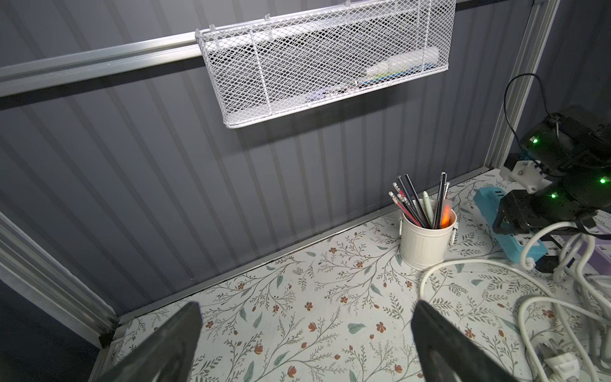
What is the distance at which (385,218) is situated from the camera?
1.960ft

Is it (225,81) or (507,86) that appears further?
(507,86)

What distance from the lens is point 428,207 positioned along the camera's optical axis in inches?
17.89

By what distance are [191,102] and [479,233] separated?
677mm

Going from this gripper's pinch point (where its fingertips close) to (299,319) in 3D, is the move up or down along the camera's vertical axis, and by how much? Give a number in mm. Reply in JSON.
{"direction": "down", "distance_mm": 189}

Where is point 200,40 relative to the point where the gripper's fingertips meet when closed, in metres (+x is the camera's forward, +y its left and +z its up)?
(0.202, 0.146, 0.246)

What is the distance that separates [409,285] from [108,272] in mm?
656

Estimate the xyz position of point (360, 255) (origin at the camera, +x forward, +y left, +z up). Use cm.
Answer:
(51.7, -13.4, -14.6)

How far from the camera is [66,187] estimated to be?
381 millimetres

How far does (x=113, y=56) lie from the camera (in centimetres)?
31.0

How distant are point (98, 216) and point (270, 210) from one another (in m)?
0.342

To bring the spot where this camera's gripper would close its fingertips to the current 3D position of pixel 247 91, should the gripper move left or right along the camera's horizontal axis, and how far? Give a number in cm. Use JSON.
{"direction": "left", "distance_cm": 7.7}

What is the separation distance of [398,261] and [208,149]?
1.536 feet

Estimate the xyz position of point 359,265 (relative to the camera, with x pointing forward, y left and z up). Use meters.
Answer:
(0.497, -0.125, -0.163)

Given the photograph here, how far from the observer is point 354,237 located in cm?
56.4

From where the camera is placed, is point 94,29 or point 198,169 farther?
point 198,169

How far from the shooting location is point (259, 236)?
1.853 ft

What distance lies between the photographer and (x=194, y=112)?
39.1 centimetres

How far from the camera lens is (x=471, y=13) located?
0.474 metres

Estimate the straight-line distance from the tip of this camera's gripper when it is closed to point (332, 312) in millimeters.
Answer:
377

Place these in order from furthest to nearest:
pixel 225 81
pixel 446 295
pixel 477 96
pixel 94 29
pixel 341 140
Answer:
pixel 477 96 → pixel 341 140 → pixel 446 295 → pixel 94 29 → pixel 225 81

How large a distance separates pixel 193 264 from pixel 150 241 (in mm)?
113

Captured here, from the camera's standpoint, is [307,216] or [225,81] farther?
[307,216]

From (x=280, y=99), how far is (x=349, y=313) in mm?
384

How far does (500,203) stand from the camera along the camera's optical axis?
400mm

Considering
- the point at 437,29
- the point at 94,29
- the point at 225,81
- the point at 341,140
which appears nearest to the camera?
the point at 225,81

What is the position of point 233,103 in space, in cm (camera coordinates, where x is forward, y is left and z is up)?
(28.8, 9.7, 11.1)
